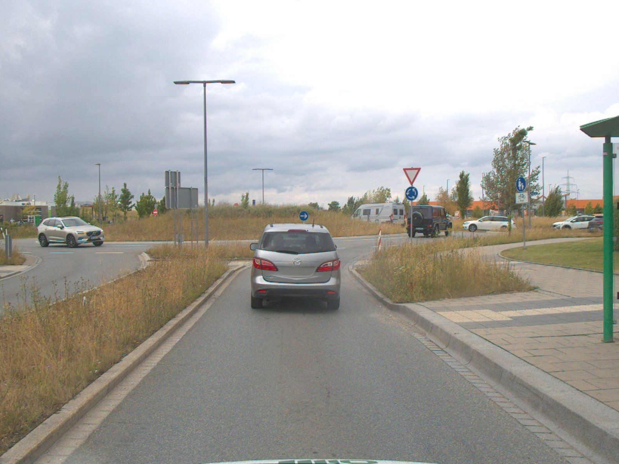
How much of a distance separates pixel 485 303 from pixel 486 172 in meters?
67.6

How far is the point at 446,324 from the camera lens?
8963 mm

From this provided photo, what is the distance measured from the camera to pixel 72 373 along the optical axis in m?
5.55

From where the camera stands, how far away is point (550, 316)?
920 cm

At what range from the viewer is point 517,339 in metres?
7.56

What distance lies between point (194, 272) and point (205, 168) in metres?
12.7

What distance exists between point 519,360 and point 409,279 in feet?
24.8

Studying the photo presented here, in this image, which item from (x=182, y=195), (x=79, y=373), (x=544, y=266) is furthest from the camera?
(x=182, y=195)

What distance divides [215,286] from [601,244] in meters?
19.2

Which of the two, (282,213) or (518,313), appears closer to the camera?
(518,313)

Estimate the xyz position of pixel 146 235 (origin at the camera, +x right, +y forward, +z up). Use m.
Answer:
(-10.67, 40.49, -0.22)

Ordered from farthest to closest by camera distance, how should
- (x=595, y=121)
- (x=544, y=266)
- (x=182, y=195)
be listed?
1. (x=182, y=195)
2. (x=544, y=266)
3. (x=595, y=121)

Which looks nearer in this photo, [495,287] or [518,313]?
[518,313]

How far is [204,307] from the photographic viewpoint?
12071mm

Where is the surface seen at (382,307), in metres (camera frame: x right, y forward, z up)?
(1.45, 12.45, -1.42)

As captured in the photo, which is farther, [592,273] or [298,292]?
[592,273]

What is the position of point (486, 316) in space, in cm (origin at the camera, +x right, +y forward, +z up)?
(270, 962, -123)

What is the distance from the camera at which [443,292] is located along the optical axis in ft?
41.6

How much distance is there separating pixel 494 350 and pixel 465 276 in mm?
6102

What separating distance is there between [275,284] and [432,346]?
376 cm

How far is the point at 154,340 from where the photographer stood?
8004 mm

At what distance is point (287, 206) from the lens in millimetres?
45844

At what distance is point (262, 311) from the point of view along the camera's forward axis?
1150cm
